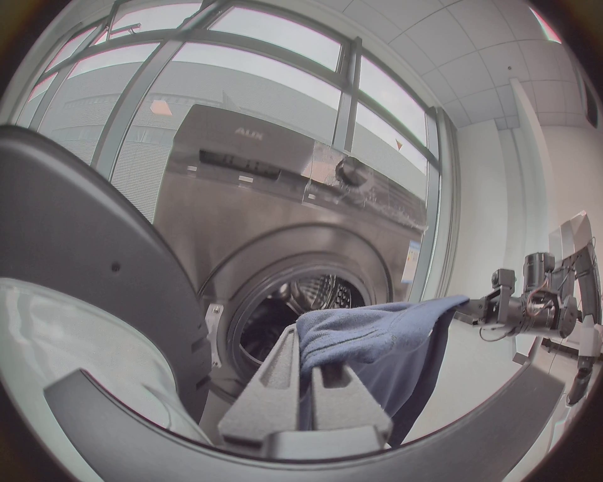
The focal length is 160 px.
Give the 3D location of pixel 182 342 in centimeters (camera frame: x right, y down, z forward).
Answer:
(-13.5, 11.7, 14.1)

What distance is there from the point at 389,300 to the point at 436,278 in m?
1.837

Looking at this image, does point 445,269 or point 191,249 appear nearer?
point 191,249

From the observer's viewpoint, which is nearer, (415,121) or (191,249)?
(191,249)

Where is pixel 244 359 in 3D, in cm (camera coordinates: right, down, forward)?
(-12.1, 25.4, 28.7)

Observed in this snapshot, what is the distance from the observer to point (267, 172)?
8.89 inches

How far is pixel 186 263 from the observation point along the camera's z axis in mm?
204

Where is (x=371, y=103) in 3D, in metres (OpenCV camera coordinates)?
(0.666, -1.303, 1.186)

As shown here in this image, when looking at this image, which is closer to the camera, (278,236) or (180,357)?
(180,357)

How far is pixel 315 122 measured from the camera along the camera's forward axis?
108.3cm

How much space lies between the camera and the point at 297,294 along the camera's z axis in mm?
595

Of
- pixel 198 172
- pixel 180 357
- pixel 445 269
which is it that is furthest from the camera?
pixel 445 269

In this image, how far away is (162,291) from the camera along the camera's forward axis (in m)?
0.118

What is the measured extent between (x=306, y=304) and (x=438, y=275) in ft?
6.046

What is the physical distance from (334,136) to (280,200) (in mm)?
1193

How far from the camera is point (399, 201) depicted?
333mm

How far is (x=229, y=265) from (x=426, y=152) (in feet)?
8.081

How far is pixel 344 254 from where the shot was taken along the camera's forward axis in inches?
12.13

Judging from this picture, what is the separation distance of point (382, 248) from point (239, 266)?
0.945 ft

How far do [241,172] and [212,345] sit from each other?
0.931ft

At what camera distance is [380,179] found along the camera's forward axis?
0.313m

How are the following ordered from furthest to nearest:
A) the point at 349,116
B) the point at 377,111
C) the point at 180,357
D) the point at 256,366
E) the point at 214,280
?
the point at 377,111, the point at 349,116, the point at 256,366, the point at 214,280, the point at 180,357

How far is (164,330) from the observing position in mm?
119
